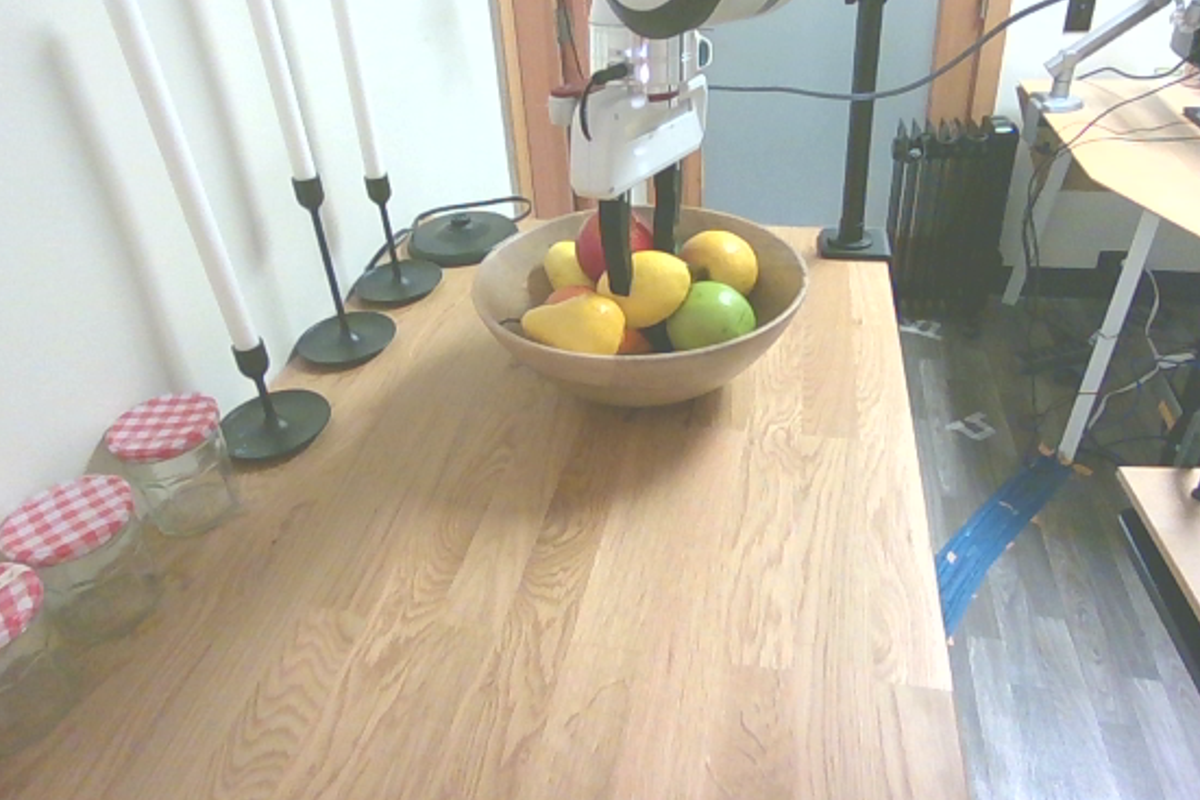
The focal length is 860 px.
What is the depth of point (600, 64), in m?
0.693
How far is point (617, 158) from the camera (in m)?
0.669
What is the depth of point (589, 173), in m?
0.664
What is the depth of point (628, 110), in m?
0.672
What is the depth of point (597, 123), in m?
0.651
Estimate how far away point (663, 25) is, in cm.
56.0
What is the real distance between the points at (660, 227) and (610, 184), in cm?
15.6
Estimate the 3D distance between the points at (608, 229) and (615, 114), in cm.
10.9
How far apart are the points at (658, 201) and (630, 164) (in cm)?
11.8
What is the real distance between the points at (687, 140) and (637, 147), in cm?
10.5
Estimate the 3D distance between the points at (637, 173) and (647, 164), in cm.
2.1
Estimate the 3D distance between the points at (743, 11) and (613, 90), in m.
0.122
